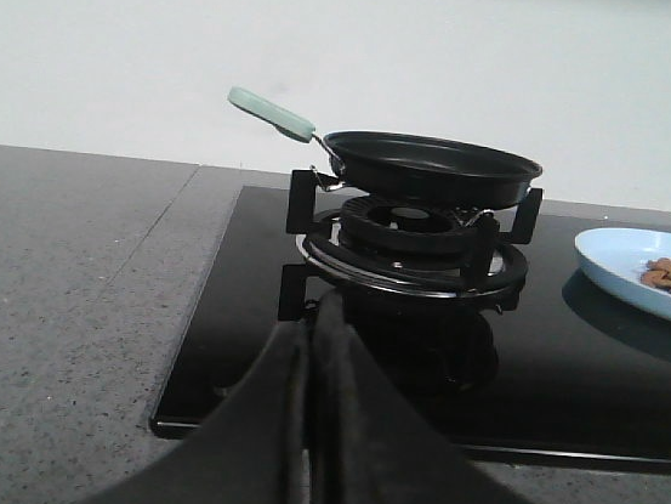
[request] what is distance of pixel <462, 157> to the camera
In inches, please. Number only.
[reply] 20.5
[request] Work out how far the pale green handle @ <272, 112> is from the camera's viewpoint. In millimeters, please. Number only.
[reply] 371
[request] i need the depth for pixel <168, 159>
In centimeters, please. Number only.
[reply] 71.8
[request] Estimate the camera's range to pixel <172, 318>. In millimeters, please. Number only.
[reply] 348
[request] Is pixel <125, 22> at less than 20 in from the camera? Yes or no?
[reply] No
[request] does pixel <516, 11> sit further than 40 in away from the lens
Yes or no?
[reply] No
